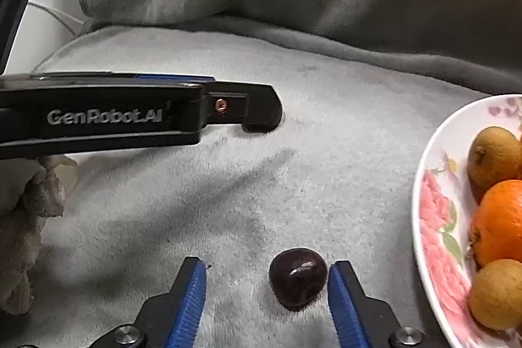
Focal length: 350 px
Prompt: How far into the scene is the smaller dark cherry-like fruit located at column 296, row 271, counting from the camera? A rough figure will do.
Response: 13 centimeters

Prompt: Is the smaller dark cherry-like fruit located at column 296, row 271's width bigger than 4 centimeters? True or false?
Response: False

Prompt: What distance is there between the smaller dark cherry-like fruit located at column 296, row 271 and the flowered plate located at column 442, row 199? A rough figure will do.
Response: 7 centimeters

